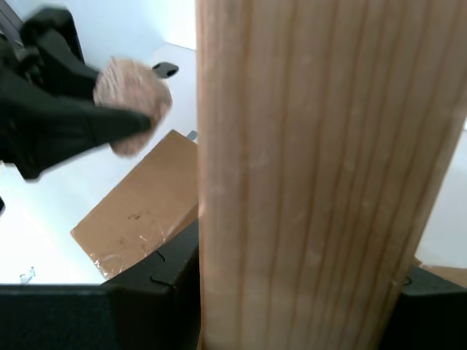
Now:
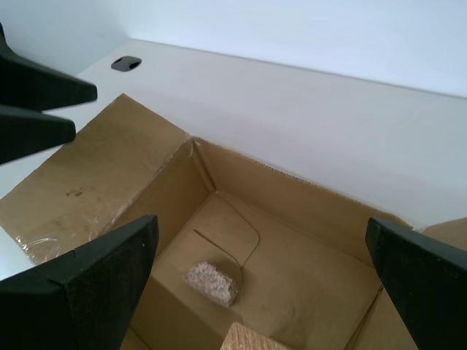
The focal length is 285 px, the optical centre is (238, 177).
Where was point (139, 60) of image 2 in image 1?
[176, 68]
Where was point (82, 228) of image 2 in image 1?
[139, 246]
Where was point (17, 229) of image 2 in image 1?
[91, 247]
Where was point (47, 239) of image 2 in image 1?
[113, 255]
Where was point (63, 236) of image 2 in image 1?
[125, 253]
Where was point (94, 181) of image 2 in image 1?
[149, 207]
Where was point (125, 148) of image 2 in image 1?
[174, 177]
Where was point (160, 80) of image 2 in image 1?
[196, 90]
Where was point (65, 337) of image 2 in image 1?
on the gripper
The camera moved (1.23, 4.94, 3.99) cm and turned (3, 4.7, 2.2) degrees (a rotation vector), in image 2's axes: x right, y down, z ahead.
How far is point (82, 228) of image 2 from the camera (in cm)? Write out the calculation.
Match in image 1: (139, 246)
Lens distortion: small
Without the rotation = (139, 246) rotated by (-3, -4.7, -2.2) degrees = (113, 269)
Parallax in y = 269 - 228 = 41 px
Pixels from centre = 269 - 177 = 92 px
Depth = (focal length × move down - pixels from centre × move ahead) / parallax = (285 × 4.94 - 92 × 3.99) / 41 = (1407.9 - 367.08) / 41 = 1040.82 / 41 = 25.4 cm
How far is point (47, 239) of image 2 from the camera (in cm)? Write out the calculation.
Match in image 1: (113, 255)
Lens distortion: small
Without the rotation = (113, 255) rotated by (-3, -4.7, -2.2) degrees = (85, 280)
Parallax in y = 280 - 239 = 41 px
Pixels from centre = 280 - 177 = 103 px
Depth = (focal length × move down - pixels from centre × move ahead) / parallax = (285 × 4.94 - 103 × 3.99) / 41 = (1407.9 - 410.97) / 41 = 996.93 / 41 = 24.3 cm
